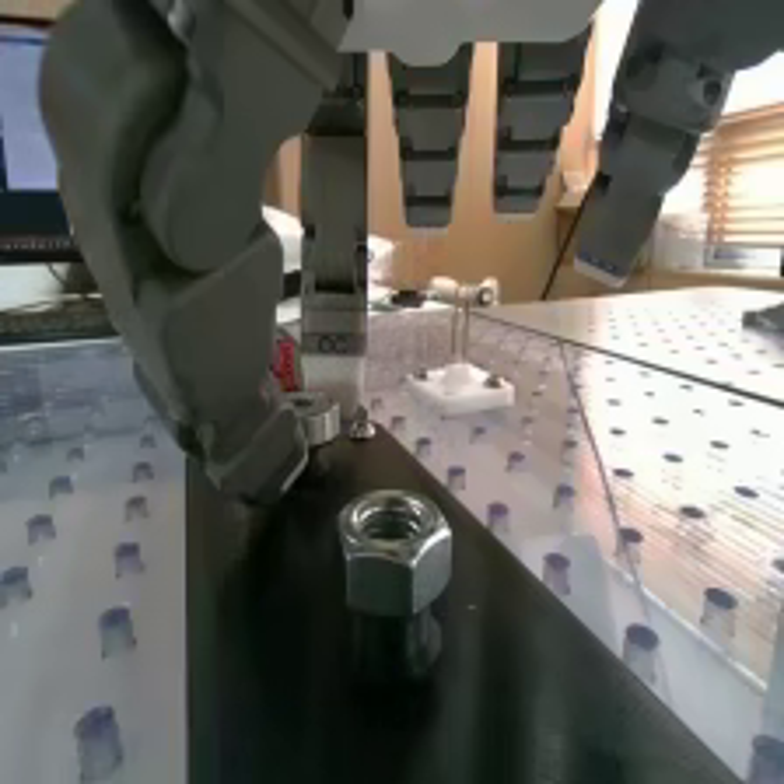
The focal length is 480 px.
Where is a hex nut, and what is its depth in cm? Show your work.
Location: (397, 544)
Opposite edges: (344, 553), (449, 553)
Size in the image = 449 - 344 = 105 px
Real size: about 1.8 cm
Depth = focal length * real size / size in the image = 480 * 1.8 / 105 = 8.2 cm
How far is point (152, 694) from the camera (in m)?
0.086
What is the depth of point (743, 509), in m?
0.138
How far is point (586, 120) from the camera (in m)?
3.226
